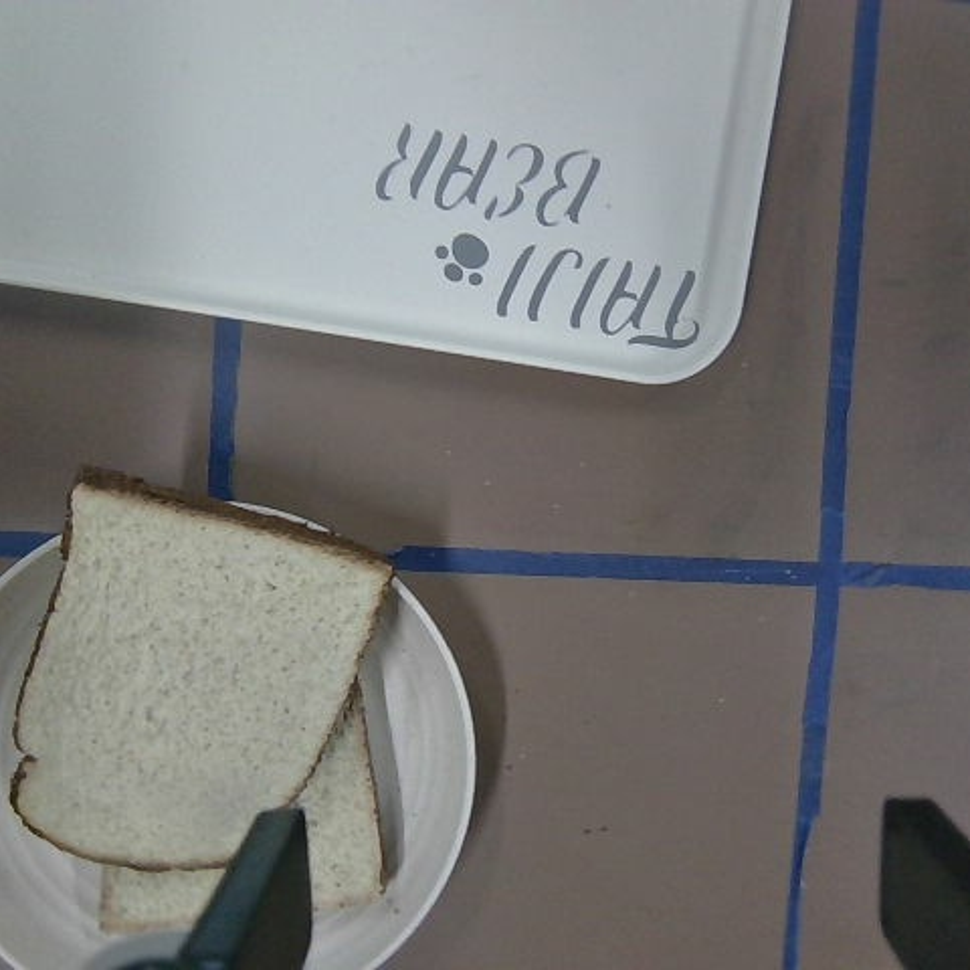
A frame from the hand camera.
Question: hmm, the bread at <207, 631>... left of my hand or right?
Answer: I'd say left.

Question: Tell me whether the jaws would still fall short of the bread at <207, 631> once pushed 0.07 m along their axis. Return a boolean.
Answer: True

